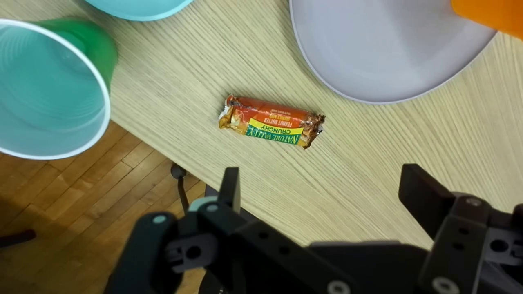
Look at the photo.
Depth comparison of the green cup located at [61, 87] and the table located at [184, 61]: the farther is the table.
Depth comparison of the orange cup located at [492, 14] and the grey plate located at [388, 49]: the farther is the grey plate.
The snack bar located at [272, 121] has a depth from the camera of 0.337 meters.
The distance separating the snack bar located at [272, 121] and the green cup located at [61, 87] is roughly 0.204 meters.
